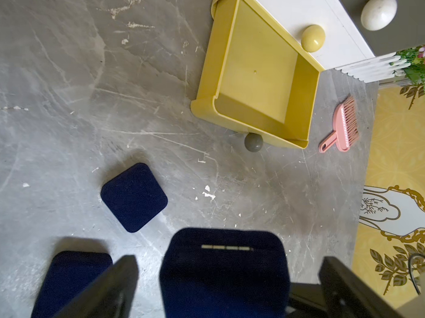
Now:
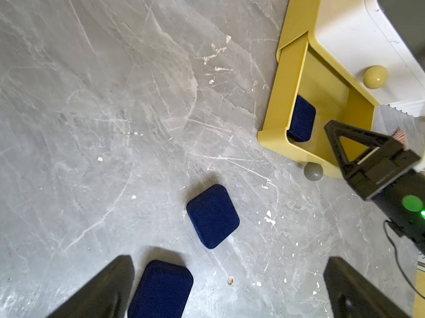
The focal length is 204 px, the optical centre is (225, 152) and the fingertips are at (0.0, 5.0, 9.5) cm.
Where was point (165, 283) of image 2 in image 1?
[79, 274]
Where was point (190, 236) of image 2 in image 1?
[110, 220]
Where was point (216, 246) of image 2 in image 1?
[140, 229]
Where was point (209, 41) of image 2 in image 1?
out of view
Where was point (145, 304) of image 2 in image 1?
[52, 300]
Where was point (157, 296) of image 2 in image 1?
[69, 288]
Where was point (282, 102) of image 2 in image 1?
[213, 67]
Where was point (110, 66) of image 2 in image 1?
out of view
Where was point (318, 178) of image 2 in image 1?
[259, 148]
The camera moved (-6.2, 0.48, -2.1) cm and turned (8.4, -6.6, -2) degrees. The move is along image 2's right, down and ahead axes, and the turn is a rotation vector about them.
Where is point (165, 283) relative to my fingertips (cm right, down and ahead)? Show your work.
In image 1: (79, 274)
Lens distortion: small
Without the rotation = (79, 274) rotated by (-8.4, 6.6, 2) degrees = (95, 302)
Disparity in x = 95 - 165 = -70 px
Pixels from centre = 95 - 225 = -130 px
Depth = (focal length * move right - pixels from centre * move ahead) / disparity = (204 * (-6.2) - (-130) * (-2.1)) / (-70) = (-1264.8 - 273) / (-70) = -1537.8 / (-70) = 22.0 cm
Right of the camera: about -6.4 cm
Down from the camera: about 13.3 cm
From the fingertips = (right, down, depth) - fingertips = (-6.4, 13.3, 22.0) - (0.0, 5.0, 9.5) = (-6.4, 8.3, 12.5) cm
Between the fingers? no
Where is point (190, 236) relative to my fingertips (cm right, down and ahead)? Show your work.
In image 1: (110, 220)
Lens distortion: small
Without the rotation = (110, 220) rotated by (-8.4, 6.6, 2) degrees = (131, 246)
Disparity in x = 131 - 190 = -59 px
Pixels from centre = 131 - 225 = -94 px
Depth = (focal length * move right - pixels from centre * move ahead) / disparity = (204 * (-6.2) - (-94) * (-2.1)) / (-59) = (-1264.8 - 197.4) / (-59) = -1462.2 / (-59) = 24.8 cm
Right of the camera: about -4.3 cm
Down from the camera: about 9.5 cm
From the fingertips = (right, down, depth) - fingertips = (-4.3, 9.5, 24.8) - (0.0, 5.0, 9.5) = (-4.3, 4.5, 15.3) cm
Between the fingers? no
